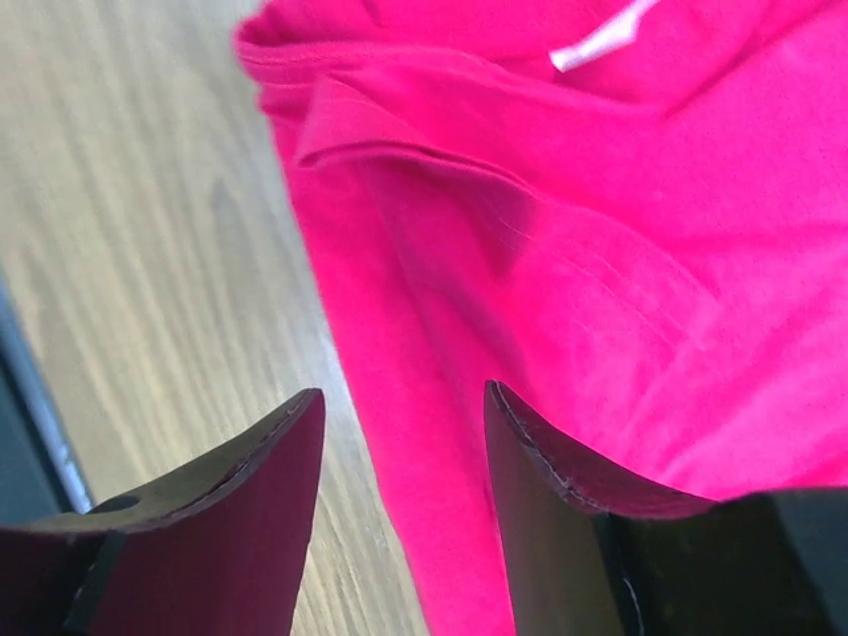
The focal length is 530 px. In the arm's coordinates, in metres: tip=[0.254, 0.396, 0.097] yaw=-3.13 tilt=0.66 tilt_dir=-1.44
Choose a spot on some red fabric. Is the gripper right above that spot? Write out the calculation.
Red fabric: pixel (611, 237)
Where the gripper would land: (427, 340)
Gap right in the picture ≈ 0.064 m
Gap up in the picture ≈ 0.040 m
Picture right, in the arm's axes = (cos(yaw), sin(yaw)) = (cos(-3.13), sin(-3.13)) = (-1.000, -0.012)
Picture up, in the arm's axes = (-sin(yaw), cos(yaw)) = (0.012, -1.000)
Move = gap right * picture right + gap up * picture up = 0.064 * (-1.000, -0.012) + 0.040 * (0.012, -1.000) = (-0.064, -0.041) m
New position = tip + move = (0.254, 0.396) + (-0.064, -0.041) = (0.190, 0.355) m
Distance to move = sqrt((-0.064)^2 + (-0.041)^2) = 0.076 m
Lined up (within 0.02 m)? 0.076 >= 0.02, so no
